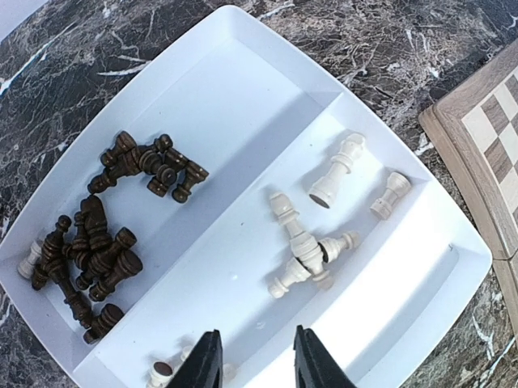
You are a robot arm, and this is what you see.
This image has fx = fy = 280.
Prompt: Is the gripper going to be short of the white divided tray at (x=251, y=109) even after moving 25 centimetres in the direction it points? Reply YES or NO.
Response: NO

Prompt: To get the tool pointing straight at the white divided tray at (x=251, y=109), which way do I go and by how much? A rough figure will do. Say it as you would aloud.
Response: Zero centimetres left, then seven centimetres up

